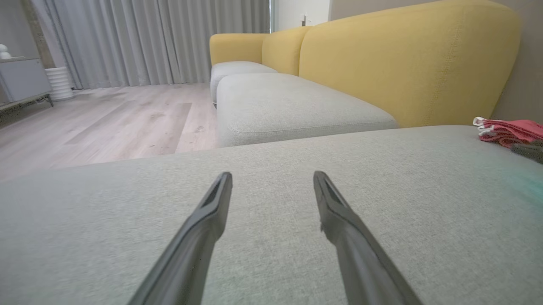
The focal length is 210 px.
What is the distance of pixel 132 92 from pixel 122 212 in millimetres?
3047

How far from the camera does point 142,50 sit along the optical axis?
2.91m

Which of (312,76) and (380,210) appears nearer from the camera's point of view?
(380,210)

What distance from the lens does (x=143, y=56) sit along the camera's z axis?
9.681ft

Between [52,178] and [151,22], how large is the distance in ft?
11.35

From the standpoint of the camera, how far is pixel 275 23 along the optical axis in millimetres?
2898

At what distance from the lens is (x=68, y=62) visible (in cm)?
271.7

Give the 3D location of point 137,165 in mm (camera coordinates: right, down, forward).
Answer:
(-203, 6, 311)

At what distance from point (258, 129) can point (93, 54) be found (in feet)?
11.74

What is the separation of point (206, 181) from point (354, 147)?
9.52 inches

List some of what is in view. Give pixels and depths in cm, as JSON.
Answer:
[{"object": "yellow backrest", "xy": [403, 64], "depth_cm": 66.8}]

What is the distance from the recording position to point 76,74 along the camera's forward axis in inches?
110.13

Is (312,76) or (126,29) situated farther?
(126,29)

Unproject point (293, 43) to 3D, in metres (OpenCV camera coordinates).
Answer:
(0.165, -0.894, 1.549)

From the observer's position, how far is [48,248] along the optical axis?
17.1 cm

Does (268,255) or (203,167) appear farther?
(203,167)

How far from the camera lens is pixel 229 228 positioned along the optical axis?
189 millimetres

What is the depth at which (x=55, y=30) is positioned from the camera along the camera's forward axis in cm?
253.0
